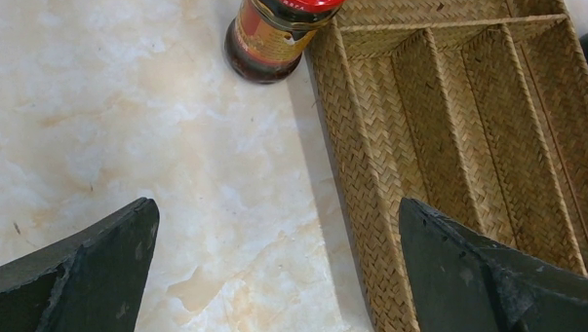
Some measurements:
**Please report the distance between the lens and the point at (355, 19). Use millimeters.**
409 millimeters

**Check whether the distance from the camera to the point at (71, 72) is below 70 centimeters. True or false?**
True

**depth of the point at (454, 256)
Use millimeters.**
104 millimeters

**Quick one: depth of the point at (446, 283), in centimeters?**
11.0 centimeters

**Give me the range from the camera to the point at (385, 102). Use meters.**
0.401 meters

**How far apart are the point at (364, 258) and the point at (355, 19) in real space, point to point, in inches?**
8.9 inches

